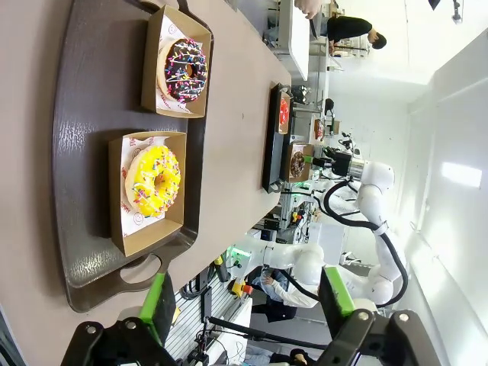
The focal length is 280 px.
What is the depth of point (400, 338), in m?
0.08
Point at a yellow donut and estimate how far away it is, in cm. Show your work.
Pixel: (153, 178)
Edge pixels: (152, 146), (152, 216)
Size in pixels = 216 - 146 = 70 px
Physical size ≈ 8.8 cm
Distance from the camera = focal length · physical size / size in pixels = 280 · 8.8 / 70 = 35.2 cm
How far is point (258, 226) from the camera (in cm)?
284.8
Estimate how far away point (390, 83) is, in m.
4.16
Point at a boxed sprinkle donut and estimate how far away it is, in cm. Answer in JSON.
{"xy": [177, 59], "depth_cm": 33.1}
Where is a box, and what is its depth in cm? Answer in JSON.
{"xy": [133, 243], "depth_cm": 33.4}
